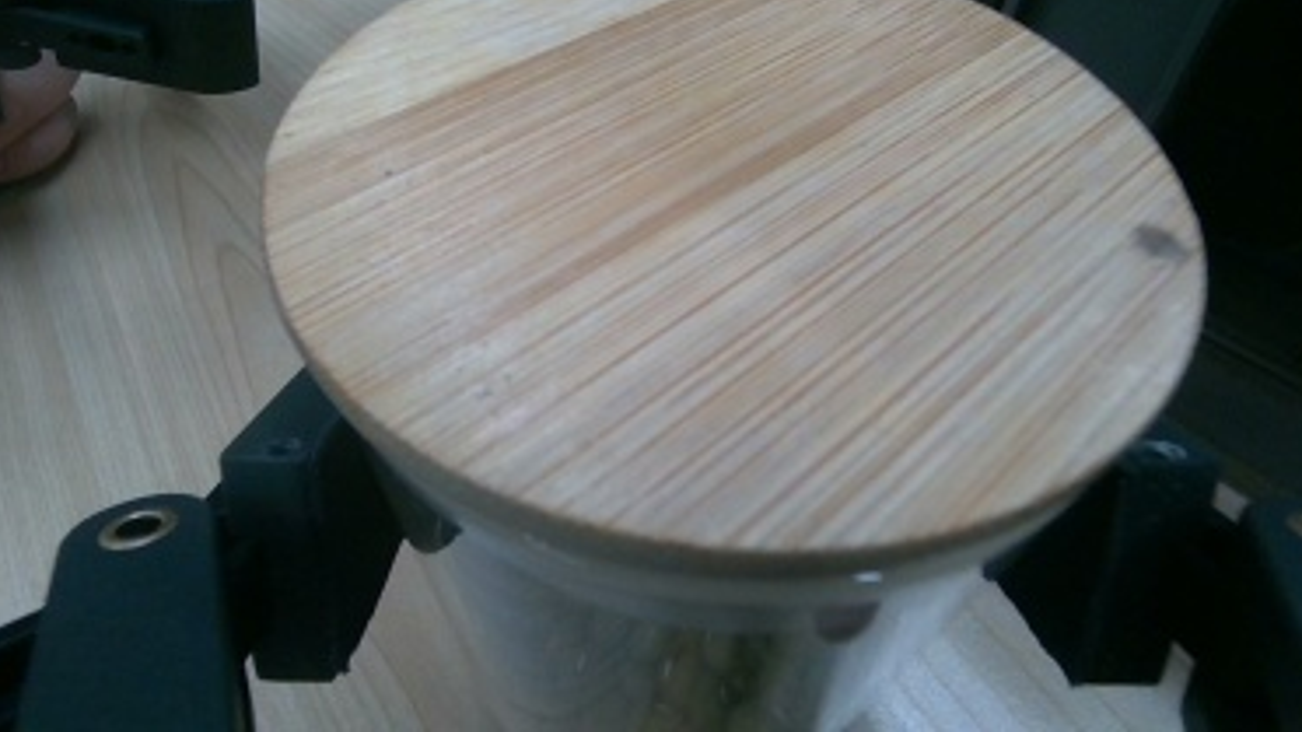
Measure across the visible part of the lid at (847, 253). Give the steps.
Physical span ≈ 7.3 cm
Opposite edges: (267, 253), (1202, 253)
Span in pixels = 1202 − 267 = 935 px
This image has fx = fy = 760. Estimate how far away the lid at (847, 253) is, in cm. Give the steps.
Depth = focal length × physical span ÷ span in pixels = 760 × 7.3 ÷ 935 = 5.9 cm
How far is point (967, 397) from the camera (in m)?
0.051
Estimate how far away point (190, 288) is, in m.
0.236
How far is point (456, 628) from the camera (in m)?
0.156
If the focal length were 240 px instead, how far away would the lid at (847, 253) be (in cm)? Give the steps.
Depth = focal length × physical span ÷ span in pixels = 240 × 7.3 ÷ 935 = 1.9 cm
